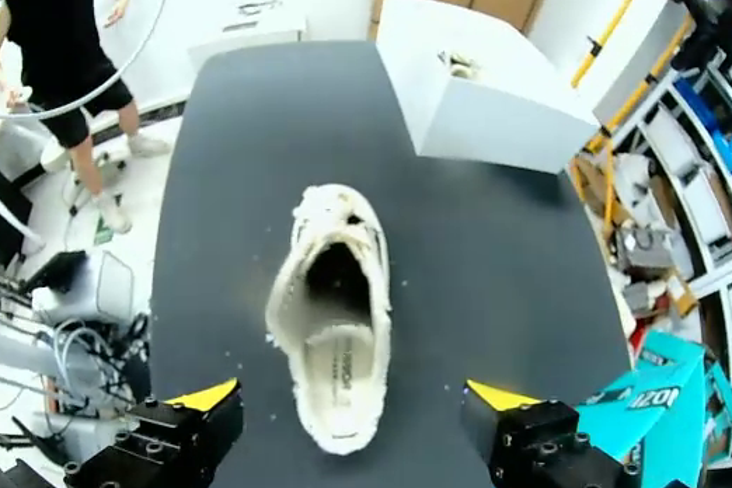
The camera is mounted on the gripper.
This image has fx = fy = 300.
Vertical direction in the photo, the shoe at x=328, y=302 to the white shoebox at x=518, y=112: up.
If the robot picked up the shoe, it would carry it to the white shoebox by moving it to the right in the frame.
